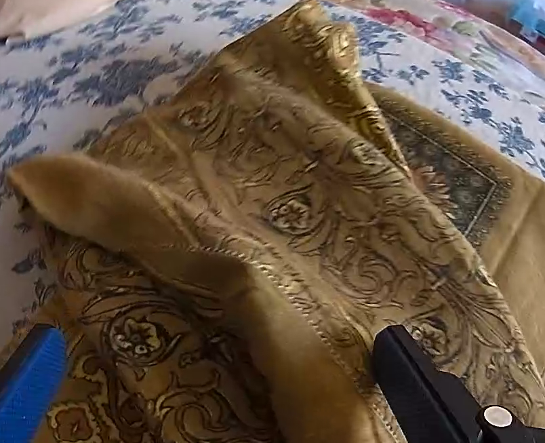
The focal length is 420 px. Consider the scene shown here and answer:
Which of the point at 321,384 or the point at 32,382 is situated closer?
the point at 32,382

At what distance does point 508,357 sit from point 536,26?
1907 mm

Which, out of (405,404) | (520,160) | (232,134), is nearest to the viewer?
(405,404)

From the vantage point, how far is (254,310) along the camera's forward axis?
0.108 metres

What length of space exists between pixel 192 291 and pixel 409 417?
68 millimetres

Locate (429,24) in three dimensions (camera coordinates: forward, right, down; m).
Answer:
(1.017, 0.444, -0.530)

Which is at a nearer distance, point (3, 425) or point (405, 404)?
point (3, 425)

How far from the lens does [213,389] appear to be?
111mm

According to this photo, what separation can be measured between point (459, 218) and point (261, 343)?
12.0cm

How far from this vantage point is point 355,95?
194 millimetres

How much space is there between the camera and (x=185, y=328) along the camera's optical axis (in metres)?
0.119

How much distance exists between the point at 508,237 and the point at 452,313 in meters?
0.064

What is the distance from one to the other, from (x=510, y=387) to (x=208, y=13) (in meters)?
0.291

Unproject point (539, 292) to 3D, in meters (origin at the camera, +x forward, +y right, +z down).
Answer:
(0.159, 0.119, 0.031)

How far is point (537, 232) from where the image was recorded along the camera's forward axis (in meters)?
0.177

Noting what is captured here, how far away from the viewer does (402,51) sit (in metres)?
0.274

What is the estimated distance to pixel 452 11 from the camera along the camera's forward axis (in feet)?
3.638

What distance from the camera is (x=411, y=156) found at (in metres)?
0.200

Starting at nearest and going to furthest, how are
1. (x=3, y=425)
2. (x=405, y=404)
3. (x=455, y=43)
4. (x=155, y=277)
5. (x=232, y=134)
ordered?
(x=3, y=425) < (x=405, y=404) < (x=155, y=277) < (x=232, y=134) < (x=455, y=43)

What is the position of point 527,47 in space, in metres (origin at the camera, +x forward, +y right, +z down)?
(1.062, 0.805, -0.522)

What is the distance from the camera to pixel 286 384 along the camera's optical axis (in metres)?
0.101

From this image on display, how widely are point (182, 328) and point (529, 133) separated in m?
0.248

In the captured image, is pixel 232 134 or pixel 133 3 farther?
pixel 133 3
